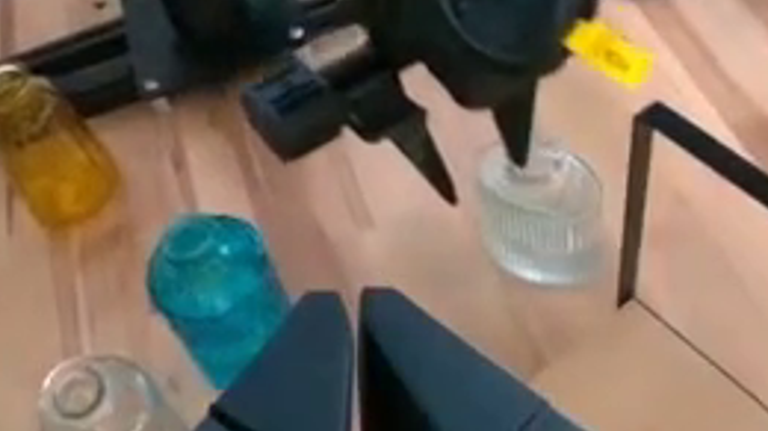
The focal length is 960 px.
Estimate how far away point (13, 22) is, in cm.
79.0
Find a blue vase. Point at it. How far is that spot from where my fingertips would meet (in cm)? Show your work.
Where the fingertips would meet: pixel (352, 328), depth ≈ 10.9 cm
Blue vase: pixel (217, 287), depth ≈ 47.2 cm
Ahead = object depth - fingertip depth = 47.2 - 10.9 = 36.3 cm
Right of the fingertips ≈ -3.1 cm
Down from the fingertips ≈ 4.2 cm
Total distance = √(ahead² + right² + down²) = √(36.3² + (-3.1)² + 4.2²) = 36.7 cm
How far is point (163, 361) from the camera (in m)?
0.552
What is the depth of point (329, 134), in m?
0.412
